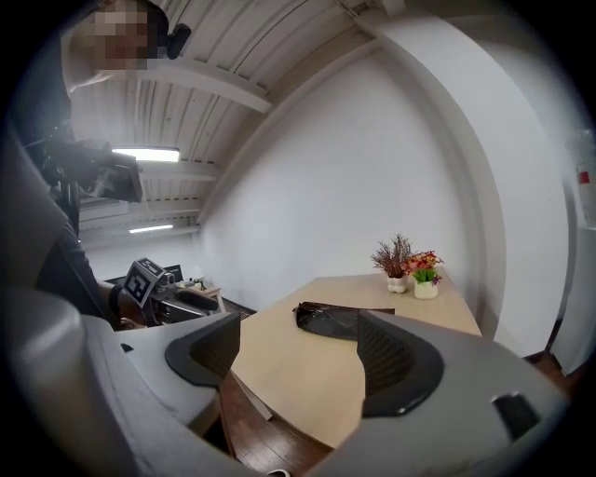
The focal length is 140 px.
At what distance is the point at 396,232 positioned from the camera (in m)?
0.867

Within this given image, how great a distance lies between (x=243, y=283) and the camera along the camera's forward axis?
7.586ft

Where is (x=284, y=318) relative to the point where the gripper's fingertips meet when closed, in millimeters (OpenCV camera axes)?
(-69, 351, 549)

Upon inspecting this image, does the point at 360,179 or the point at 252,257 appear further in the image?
the point at 252,257

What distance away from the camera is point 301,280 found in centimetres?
147.3

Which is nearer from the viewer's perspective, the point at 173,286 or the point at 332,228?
the point at 173,286

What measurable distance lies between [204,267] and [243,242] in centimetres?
287.5

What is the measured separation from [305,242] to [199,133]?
2137mm

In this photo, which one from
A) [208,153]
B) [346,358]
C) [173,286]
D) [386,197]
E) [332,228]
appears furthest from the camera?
[208,153]

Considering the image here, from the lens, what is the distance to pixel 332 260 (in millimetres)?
1211

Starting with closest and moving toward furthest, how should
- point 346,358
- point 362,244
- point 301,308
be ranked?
point 346,358 → point 301,308 → point 362,244

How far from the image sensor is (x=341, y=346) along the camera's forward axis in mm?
369

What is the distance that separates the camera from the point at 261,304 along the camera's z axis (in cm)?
205.8

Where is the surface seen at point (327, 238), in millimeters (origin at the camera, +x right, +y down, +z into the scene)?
(245, 4, 1220)

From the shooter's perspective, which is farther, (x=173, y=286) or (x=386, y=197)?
(x=386, y=197)

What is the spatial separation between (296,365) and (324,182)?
47.79 inches

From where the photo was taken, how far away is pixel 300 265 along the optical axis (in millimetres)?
1457

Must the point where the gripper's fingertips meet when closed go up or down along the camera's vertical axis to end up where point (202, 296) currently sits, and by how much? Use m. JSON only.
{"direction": "down", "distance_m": 0.085}

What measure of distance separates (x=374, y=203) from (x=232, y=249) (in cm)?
233.8

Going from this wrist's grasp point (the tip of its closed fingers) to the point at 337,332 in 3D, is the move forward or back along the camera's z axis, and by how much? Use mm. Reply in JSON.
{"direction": "forward", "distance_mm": 332}

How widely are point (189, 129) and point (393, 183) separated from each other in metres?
2.475

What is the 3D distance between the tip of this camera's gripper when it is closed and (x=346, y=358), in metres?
0.375

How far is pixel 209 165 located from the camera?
218.0 centimetres

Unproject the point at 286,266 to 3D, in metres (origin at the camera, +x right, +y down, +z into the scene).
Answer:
(-0.151, 0.327, 1.592)

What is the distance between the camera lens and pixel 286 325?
57.9 cm

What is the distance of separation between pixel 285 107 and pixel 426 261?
1.839 meters

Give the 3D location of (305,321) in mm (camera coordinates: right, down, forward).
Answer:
(28, 360, 555)
